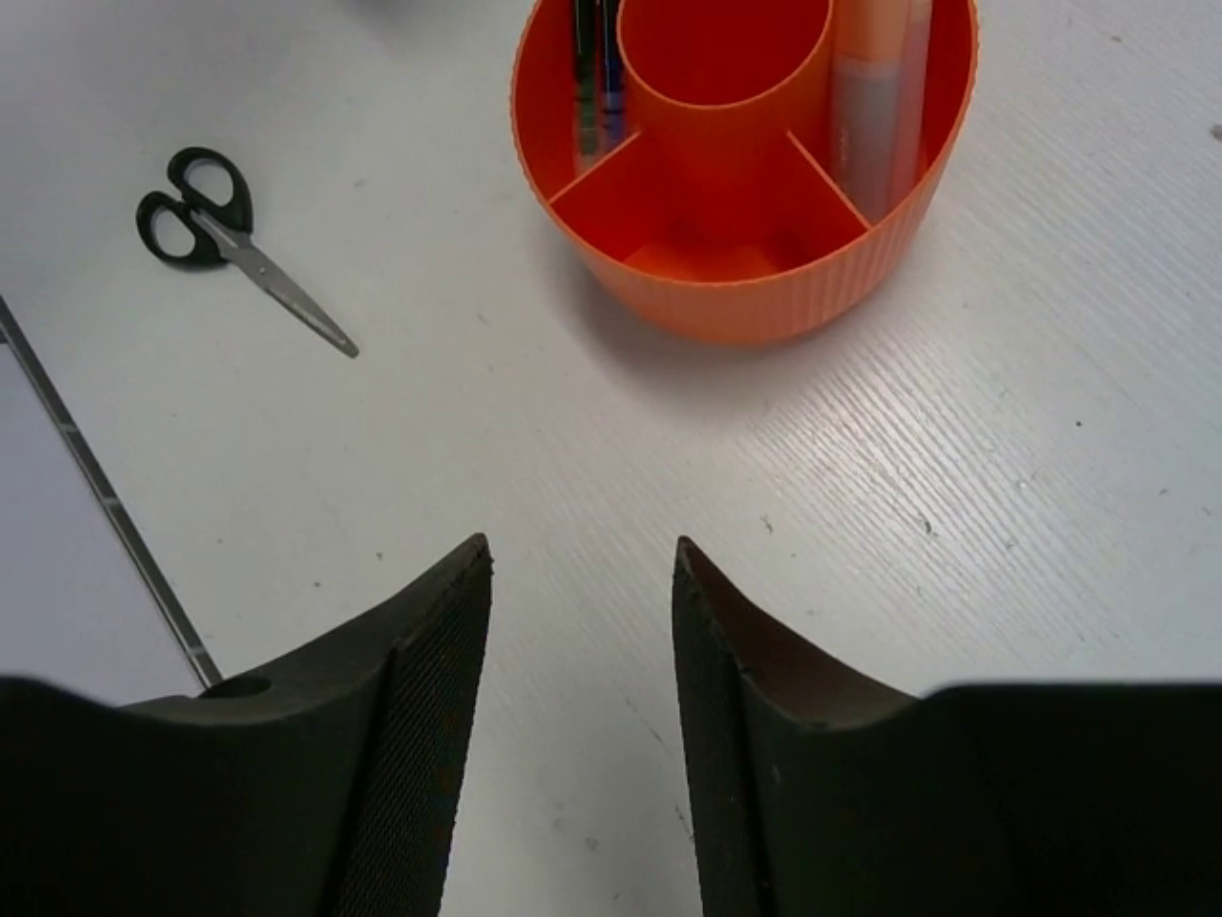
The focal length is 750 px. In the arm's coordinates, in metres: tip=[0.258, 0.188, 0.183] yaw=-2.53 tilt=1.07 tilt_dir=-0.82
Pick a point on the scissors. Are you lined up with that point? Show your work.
Scissors: at (222, 228)
Where the gripper would land if lowered vertically: (691, 575)
Offset right in the image ≈ -0.245 m
Offset up in the image ≈ 0.179 m
Image right, in the arm's axes = (cos(yaw), sin(yaw)) = (cos(-2.53), sin(-2.53)) = (-0.819, -0.574)
Image up, in the arm's axes = (-sin(yaw), cos(yaw)) = (0.574, -0.819)
Move = offset right × image right + offset up × image up = -0.245 × (-0.819, -0.574) + 0.179 × (0.574, -0.819) = (0.303, -0.006) m
Goal = tip + move = (0.258, 0.188) + (0.303, -0.006) = (0.561, 0.182) m
Length of the move = √(0.303² + (-0.006)²) = 0.303 m
Lined up (within 0.02 m)? 0.303 ≥ 0.02, so no
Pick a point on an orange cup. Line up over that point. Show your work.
Orange cup: at (715, 220)
Where the gripper would land if lowered vertically: (691, 575)
Offset right in the image ≈ 0.016 m
Offset up in the image ≈ 0.134 m
Image right, in the arm's axes = (cos(yaw), sin(yaw)) = (cos(-2.53), sin(-2.53)) = (-0.819, -0.574)
Image up, in the arm's axes = (-sin(yaw), cos(yaw)) = (0.574, -0.819)
Move = offset right × image right + offset up × image up = 0.016 × (-0.819, -0.574) + 0.134 × (0.574, -0.819) = (0.064, -0.119) m
Goal = tip + move = (0.258, 0.188) + (0.064, -0.119) = (0.322, 0.069) m
Length of the move = √(0.064² + (-0.119)²) = 0.135 m
Lined up before the move (within 0.02 m)? 0.135 ≥ 0.02, so no
